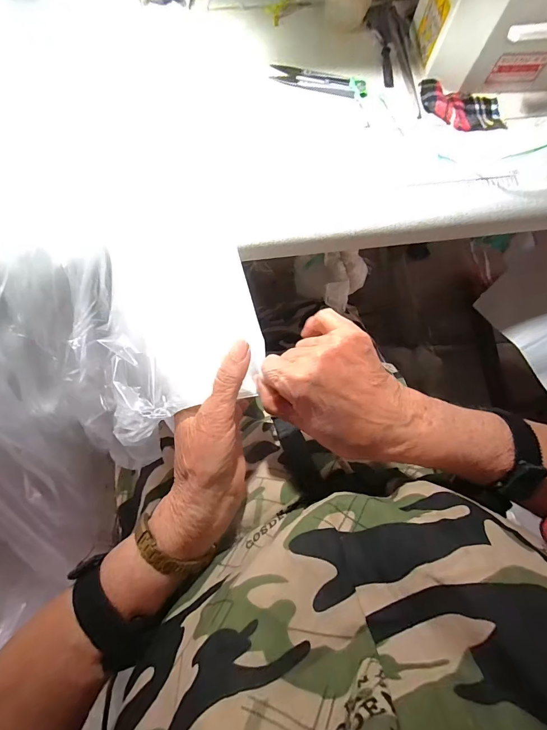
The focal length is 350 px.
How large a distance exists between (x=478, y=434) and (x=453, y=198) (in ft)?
0.768

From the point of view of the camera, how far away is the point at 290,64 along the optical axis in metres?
0.361

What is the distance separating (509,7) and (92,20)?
0.355 meters

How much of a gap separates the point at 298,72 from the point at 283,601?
46.7cm

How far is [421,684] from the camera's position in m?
0.148

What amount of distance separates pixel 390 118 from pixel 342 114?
0.160ft

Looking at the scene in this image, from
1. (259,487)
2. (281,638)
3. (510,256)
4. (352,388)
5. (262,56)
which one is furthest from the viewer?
(510,256)

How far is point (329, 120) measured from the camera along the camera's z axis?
354mm

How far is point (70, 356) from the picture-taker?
264mm

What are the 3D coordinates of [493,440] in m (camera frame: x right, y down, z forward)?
(0.156, 0.054, 0.247)

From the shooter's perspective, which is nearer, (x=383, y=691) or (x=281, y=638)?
(x=383, y=691)

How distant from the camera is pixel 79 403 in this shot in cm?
27.5

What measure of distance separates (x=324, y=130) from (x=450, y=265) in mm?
793

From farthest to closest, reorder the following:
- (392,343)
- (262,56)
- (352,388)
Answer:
(392,343)
(262,56)
(352,388)

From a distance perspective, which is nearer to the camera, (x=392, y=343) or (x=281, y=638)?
(x=281, y=638)

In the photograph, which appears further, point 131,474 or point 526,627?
point 131,474

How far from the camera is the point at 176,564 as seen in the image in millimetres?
232

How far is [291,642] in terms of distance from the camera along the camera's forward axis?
18.1 cm

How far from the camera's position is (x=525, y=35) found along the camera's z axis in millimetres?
286

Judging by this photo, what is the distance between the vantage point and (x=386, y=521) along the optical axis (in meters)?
0.211

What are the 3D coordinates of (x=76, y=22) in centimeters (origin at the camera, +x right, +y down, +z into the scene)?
(-17.0, -29.6, 30.0)

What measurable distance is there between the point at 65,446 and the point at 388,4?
60.3 cm

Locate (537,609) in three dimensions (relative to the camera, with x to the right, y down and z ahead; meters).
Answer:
(0.123, 0.114, 0.162)
